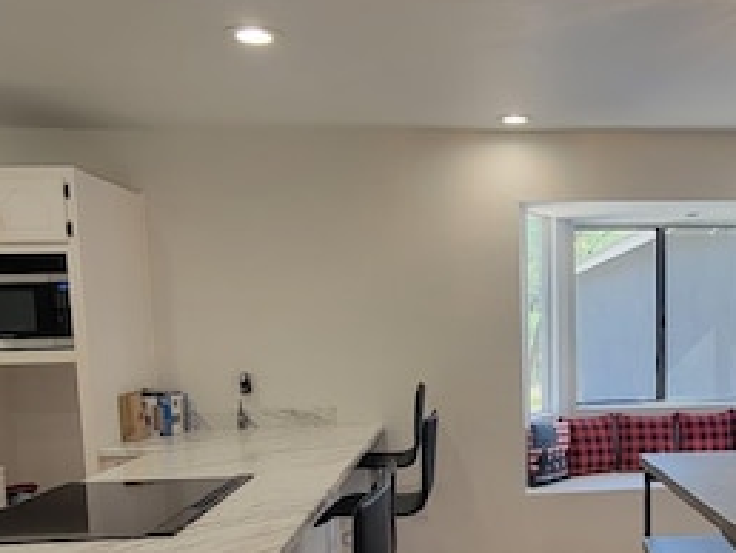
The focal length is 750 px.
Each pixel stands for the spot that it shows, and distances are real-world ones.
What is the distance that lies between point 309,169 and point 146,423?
150 cm

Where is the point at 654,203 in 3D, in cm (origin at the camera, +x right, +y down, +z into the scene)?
(159, -41, 401)

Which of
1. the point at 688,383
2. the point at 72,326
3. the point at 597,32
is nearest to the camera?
the point at 597,32

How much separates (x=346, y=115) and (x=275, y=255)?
81 cm

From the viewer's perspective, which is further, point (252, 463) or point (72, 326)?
point (72, 326)

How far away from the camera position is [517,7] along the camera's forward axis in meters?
2.45

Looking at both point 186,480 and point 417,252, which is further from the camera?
point 417,252

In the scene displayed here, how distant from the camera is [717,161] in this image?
12.9ft

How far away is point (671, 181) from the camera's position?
12.9 ft

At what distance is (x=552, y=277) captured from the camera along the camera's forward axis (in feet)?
15.5

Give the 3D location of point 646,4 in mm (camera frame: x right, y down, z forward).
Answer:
(879, -843, 2356)

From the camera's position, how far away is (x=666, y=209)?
15.0ft

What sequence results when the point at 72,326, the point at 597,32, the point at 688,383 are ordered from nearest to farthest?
1. the point at 597,32
2. the point at 72,326
3. the point at 688,383

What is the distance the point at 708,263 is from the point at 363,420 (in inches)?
102

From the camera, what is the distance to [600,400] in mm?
4739

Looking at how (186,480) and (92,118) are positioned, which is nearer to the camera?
(186,480)

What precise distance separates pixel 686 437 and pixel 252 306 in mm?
2676

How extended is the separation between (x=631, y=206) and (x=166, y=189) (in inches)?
98.2

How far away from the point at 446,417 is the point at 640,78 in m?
1.96

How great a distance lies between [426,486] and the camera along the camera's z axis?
3.25m

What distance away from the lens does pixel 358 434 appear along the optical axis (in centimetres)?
358

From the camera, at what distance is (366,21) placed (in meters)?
2.65

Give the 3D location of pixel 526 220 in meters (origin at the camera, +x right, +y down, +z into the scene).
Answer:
(0.96, -0.32, 4.47)
